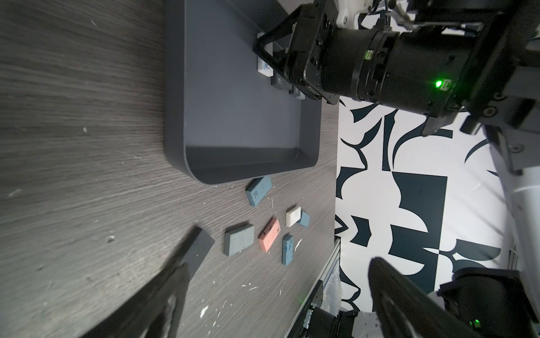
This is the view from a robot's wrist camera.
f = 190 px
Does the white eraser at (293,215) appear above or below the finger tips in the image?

Above

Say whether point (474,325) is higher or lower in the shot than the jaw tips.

Lower

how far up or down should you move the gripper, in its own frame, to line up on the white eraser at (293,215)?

Down by 6.4 inches

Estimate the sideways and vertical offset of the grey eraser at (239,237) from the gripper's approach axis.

Left by 1.8 inches, down by 3.8 inches

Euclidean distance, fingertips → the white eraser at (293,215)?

10.9 inches

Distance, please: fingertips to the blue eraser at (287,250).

11.1 inches

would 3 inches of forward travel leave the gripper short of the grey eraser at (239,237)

Yes

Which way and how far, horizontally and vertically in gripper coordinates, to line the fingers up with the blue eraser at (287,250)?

Right by 1.0 inches, down by 8.3 inches

